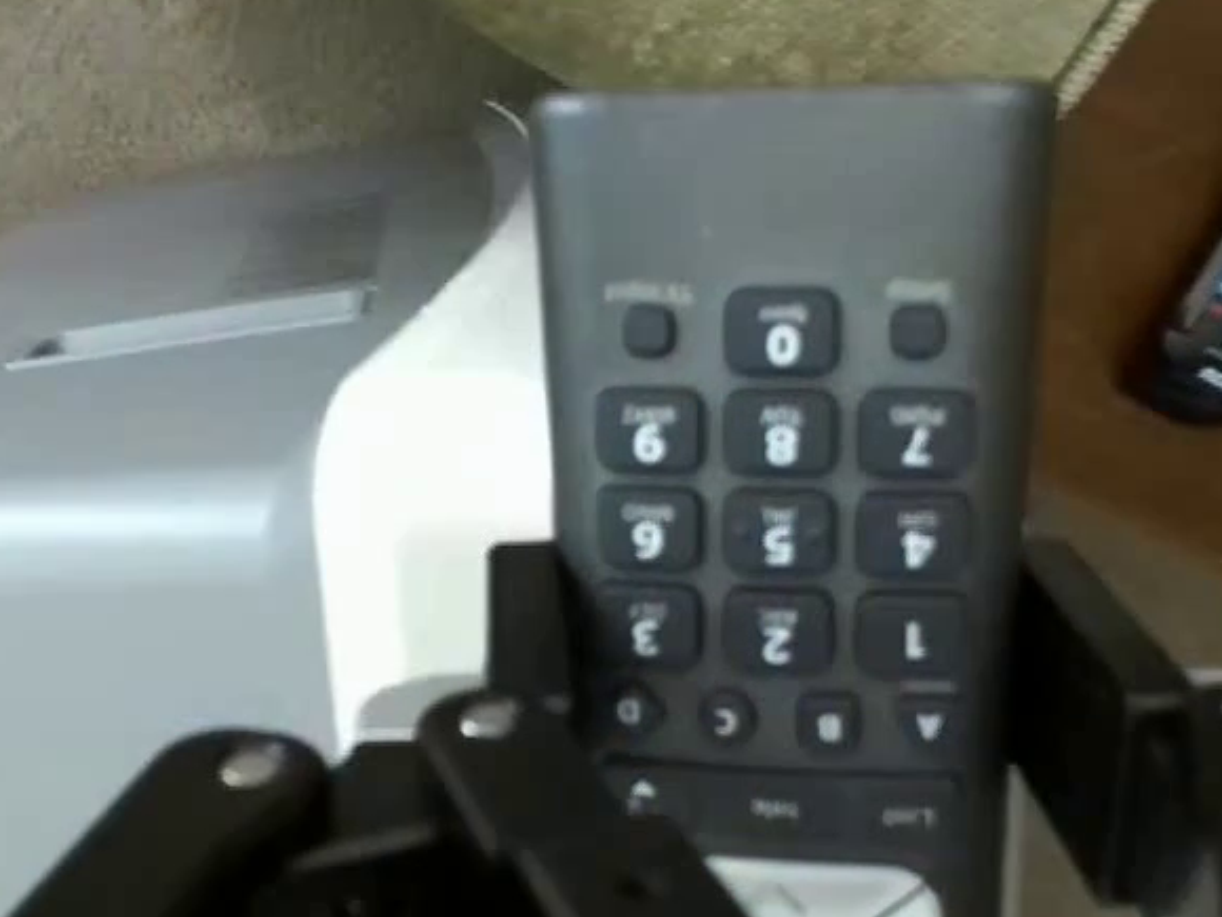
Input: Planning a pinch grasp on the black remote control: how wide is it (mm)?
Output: 45
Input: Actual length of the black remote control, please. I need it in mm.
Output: 78
